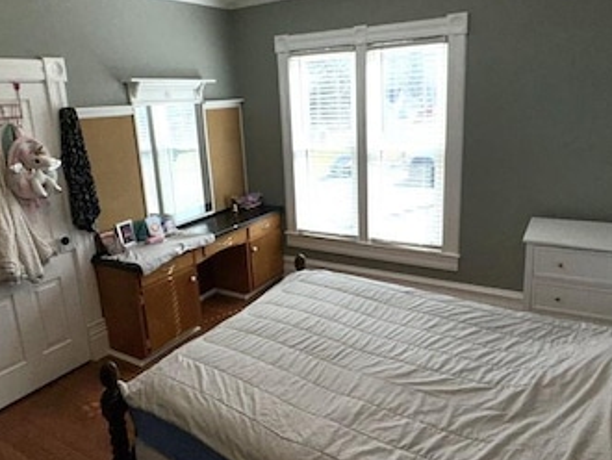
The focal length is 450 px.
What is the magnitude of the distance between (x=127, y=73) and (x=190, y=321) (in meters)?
1.88

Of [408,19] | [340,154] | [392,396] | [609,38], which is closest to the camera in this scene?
[392,396]

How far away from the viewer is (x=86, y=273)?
310 cm

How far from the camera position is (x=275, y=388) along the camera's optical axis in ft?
5.64

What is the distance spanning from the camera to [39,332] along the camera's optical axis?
286cm

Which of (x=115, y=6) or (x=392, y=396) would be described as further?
(x=115, y=6)

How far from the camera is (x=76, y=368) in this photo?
313 cm

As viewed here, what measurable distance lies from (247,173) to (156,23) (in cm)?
157

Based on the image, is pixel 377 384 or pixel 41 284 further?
pixel 41 284

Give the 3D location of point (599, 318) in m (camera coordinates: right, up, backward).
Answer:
(1.74, -0.51, -2.74)

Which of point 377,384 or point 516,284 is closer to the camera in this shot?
point 377,384

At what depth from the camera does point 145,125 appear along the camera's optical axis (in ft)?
11.0

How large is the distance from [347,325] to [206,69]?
269cm

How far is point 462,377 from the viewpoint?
175cm

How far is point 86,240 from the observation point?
3057 mm

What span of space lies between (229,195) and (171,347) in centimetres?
152

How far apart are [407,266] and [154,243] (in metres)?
2.03

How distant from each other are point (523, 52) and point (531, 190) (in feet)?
3.03

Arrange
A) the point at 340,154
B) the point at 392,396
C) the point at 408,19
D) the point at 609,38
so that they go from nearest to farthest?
the point at 392,396, the point at 609,38, the point at 408,19, the point at 340,154

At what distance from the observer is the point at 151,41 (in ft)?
10.9

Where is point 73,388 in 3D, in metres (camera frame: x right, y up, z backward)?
(-1.52, -1.02, -2.92)

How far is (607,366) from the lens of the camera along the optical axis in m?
1.66

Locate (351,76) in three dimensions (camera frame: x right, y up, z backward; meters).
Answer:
(0.36, 1.25, -3.60)
